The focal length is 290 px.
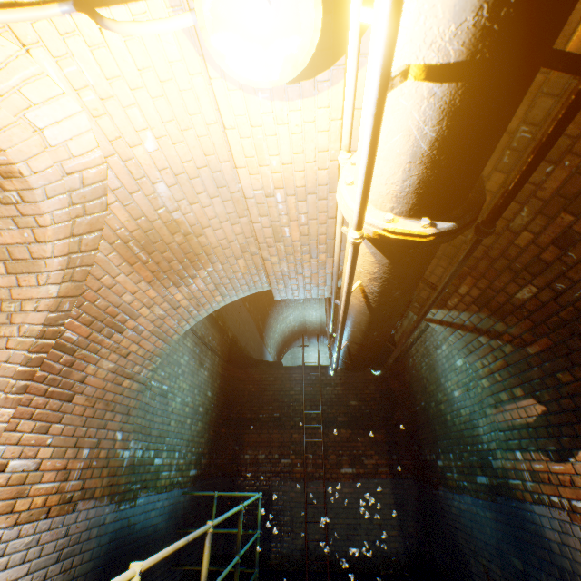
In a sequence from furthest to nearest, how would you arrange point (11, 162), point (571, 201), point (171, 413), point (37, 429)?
point (171, 413), point (37, 429), point (571, 201), point (11, 162)

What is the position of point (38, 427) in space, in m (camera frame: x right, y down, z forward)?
(-2.14, 1.16, 2.47)

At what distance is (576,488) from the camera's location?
240cm

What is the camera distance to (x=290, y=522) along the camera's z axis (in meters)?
6.46

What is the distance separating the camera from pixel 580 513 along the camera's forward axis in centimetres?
238

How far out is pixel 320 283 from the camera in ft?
12.5

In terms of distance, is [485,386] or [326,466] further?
[326,466]

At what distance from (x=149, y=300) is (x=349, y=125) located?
2705 millimetres

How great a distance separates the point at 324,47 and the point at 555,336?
263 cm

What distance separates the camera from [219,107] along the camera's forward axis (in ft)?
6.22

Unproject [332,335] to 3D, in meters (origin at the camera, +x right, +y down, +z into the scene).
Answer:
(0.55, 0.58, 3.76)

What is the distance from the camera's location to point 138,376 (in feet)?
11.7

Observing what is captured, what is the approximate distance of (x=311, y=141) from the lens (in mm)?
2092

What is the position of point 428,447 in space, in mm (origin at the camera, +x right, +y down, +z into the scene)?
(2730, 3108, 5766)

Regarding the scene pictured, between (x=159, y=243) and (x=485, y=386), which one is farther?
(x=485, y=386)

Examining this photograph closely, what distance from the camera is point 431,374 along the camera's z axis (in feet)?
17.8

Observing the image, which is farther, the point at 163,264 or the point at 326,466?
the point at 326,466

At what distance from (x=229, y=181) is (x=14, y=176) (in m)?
1.38

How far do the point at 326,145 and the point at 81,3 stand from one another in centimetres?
148

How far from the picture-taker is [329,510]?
21.3 ft

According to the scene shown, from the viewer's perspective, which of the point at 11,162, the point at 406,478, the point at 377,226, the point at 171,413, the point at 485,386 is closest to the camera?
the point at 377,226

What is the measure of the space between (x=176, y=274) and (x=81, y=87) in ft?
5.84

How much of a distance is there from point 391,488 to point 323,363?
52.7ft
